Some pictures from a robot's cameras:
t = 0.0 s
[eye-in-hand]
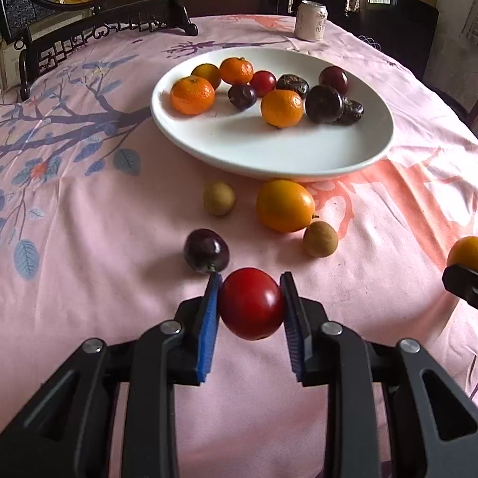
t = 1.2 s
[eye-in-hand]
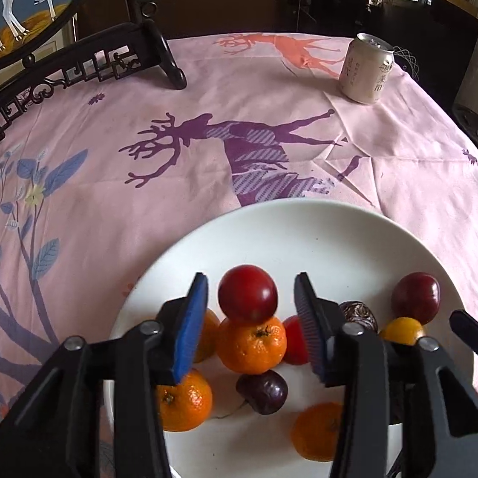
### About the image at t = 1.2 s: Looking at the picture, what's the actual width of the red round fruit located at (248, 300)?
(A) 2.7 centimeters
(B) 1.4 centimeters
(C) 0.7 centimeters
(A) 2.7 centimeters

